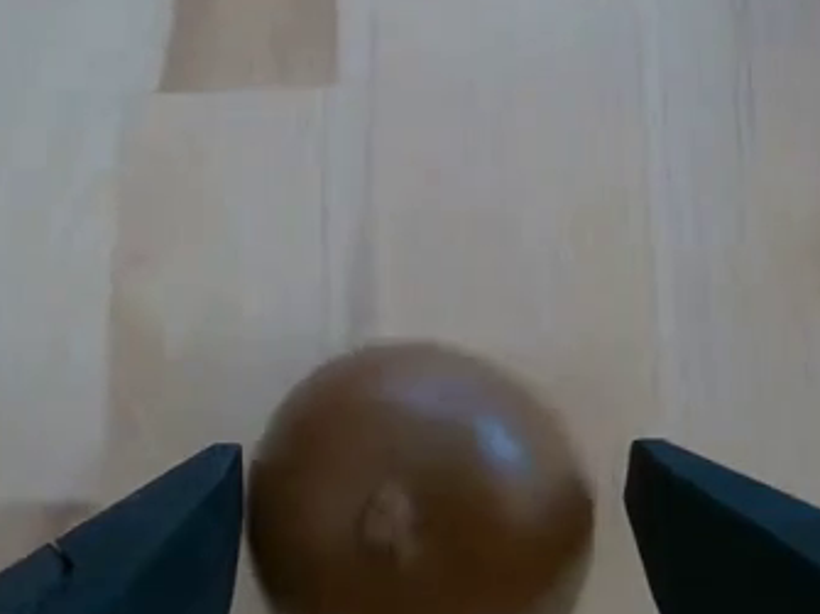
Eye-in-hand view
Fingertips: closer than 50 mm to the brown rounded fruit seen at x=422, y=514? Yes.
